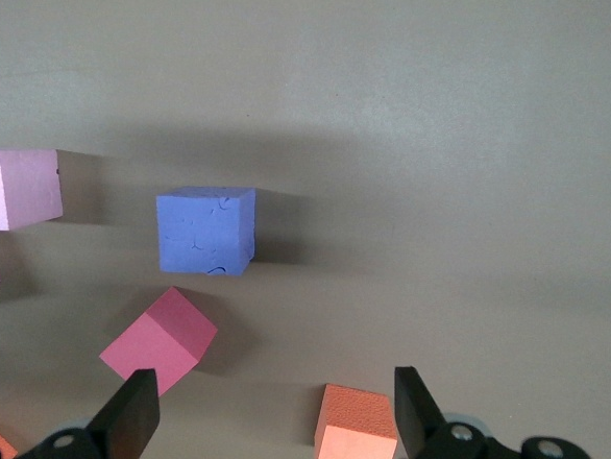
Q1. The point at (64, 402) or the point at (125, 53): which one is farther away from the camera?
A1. I think the point at (64, 402).

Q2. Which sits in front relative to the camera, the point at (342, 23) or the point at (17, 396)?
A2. The point at (342, 23) is nearer the lens.

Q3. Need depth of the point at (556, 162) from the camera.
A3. Somewhere near 0.328 metres.

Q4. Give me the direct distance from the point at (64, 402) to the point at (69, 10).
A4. 0.367 metres or so.

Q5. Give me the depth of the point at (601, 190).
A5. The camera is 0.331 metres from the point at (601, 190).

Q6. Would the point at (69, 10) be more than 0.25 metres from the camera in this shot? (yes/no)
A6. yes

